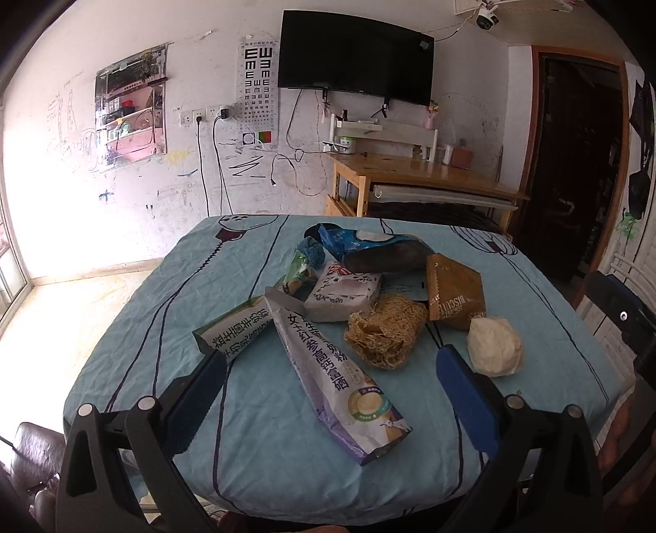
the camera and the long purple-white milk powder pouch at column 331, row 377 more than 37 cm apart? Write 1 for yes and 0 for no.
0

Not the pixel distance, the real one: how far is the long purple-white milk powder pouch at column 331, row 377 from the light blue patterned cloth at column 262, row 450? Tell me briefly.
They're about 6.4 cm apart.

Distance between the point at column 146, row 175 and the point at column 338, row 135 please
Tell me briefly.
124.9 cm or so.

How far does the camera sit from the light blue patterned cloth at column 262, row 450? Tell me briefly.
The depth is 11.7 cm.

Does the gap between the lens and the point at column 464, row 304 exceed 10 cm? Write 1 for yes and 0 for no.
1

